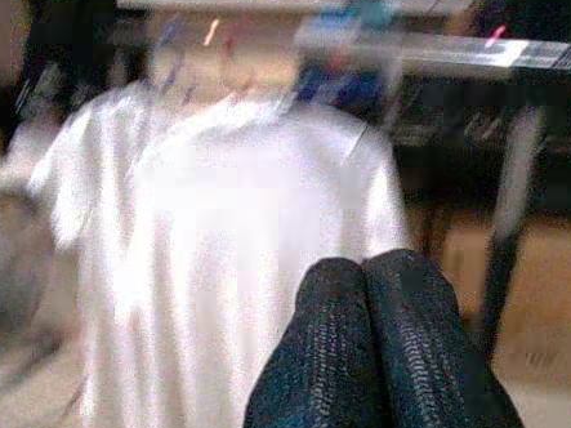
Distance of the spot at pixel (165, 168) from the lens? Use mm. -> Roughly 760 millimeters.
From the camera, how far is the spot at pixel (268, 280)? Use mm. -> Estimated at 785 millimeters.
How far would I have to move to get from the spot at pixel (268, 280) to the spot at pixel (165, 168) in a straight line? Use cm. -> Just about 22.3 centimeters.
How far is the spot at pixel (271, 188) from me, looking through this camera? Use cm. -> Somewhere near 74.6 centimeters.
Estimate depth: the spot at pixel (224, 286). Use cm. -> Depth: 79.9 centimeters.
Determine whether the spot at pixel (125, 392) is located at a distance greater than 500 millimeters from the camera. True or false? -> true
